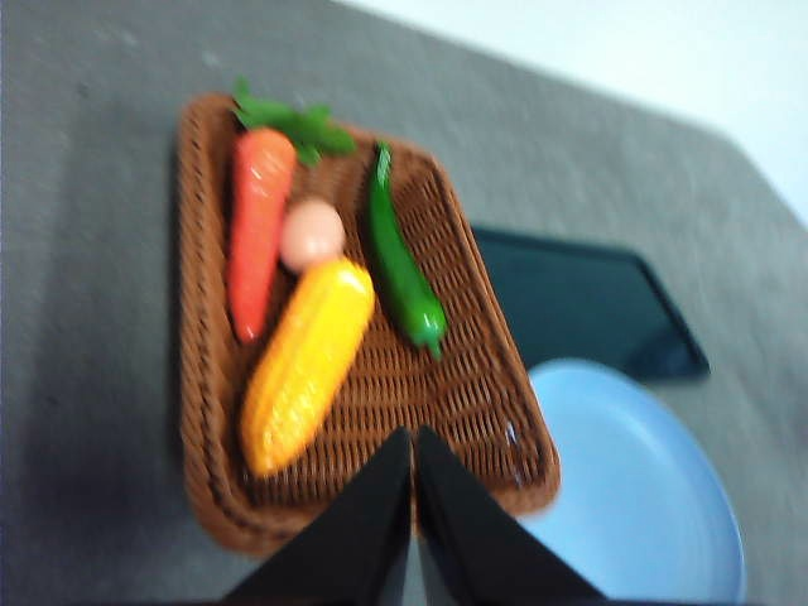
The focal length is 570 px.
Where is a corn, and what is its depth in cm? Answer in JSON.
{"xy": [301, 371], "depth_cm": 29.3}
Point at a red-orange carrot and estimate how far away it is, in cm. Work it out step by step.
Pixel: (265, 150)
Edges: (232, 234), (280, 236)
Apparent span = √((280 − 232)² + (236 − 234)²) = 48 px
True span ≈ 2.9 cm
Depth = focal length × true span / apparent span = 570 × 2.9 / 48 = 34.4 cm
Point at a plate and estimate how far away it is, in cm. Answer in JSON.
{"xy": [640, 518], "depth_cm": 41.2}
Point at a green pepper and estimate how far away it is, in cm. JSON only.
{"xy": [410, 302], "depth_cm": 37.9}
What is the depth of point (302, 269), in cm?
36.5
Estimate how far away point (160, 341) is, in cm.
33.1
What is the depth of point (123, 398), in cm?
30.3
